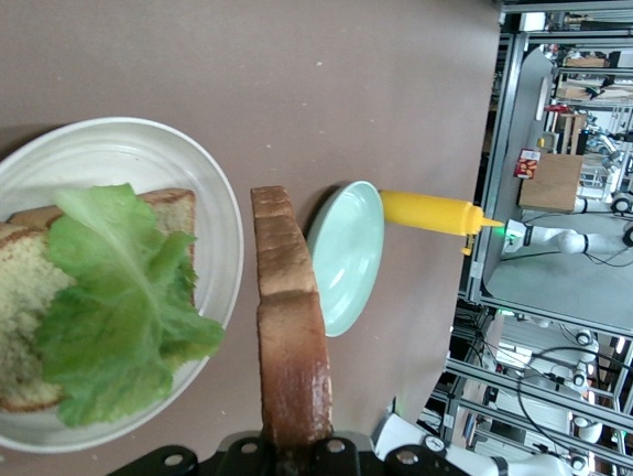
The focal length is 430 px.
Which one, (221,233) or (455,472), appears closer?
(455,472)

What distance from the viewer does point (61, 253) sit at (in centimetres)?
21.2

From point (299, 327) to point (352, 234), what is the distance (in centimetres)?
45.2

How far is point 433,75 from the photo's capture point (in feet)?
2.51

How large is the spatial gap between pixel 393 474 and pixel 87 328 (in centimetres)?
17.7

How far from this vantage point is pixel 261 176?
0.39 m

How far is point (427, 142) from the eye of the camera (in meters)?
0.81

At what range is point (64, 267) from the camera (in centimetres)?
21.5

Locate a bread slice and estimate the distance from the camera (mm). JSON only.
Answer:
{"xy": [6, 315], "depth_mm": 202}

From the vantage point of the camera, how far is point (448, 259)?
1.22 m

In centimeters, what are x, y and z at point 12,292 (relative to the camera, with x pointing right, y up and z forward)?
(-14.3, -2.6, 20.3)

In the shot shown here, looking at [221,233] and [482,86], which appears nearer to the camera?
[221,233]

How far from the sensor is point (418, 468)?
102 mm

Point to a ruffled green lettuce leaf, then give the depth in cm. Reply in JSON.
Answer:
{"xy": [117, 303], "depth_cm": 22.2}

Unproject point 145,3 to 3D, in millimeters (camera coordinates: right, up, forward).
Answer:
(-102, 140, 262)

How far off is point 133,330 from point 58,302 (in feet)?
0.13

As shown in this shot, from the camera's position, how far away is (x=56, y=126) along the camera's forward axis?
0.23 meters

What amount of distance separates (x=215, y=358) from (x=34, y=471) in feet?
0.50

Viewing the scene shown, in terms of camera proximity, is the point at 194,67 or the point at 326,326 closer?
the point at 194,67
